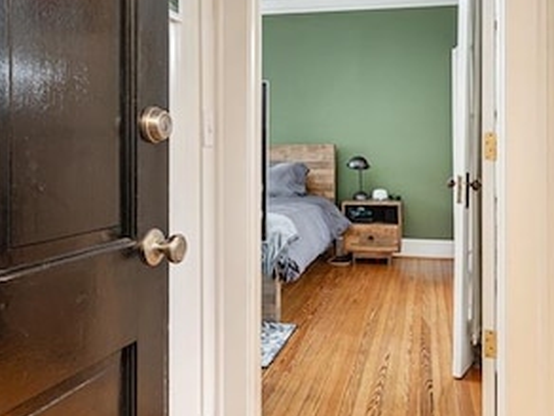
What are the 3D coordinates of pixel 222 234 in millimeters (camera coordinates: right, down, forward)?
(-201, 92, 2341)

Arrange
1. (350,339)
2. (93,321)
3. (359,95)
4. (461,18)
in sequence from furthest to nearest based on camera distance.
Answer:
(359,95)
(350,339)
(461,18)
(93,321)

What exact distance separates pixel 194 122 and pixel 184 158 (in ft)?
0.49

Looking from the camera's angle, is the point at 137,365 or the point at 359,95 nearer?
the point at 137,365

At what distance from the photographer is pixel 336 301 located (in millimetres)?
4639

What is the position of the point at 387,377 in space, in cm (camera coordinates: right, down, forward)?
(53, 81, 319)

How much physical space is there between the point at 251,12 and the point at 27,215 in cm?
163

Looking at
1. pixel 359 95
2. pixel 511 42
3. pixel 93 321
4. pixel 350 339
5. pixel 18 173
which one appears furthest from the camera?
pixel 359 95

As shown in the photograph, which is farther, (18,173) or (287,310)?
(287,310)

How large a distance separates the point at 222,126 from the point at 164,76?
46.4 inches

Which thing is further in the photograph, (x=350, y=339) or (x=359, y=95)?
(x=359, y=95)

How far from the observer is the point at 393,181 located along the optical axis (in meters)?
6.24

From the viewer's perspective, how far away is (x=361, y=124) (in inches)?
246

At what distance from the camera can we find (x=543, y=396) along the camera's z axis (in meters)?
2.18

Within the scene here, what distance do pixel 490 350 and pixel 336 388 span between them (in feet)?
2.89

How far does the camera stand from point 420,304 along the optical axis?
4.55m

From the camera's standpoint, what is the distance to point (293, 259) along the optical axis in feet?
14.6

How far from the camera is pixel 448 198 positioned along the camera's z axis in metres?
6.08

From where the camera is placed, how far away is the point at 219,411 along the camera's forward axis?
7.92 ft

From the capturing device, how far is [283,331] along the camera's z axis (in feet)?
12.8

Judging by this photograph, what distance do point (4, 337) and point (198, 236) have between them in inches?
56.0

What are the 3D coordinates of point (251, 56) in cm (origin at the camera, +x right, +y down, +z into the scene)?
(-9, -56, 225)

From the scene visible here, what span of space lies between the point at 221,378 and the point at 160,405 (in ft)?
4.15
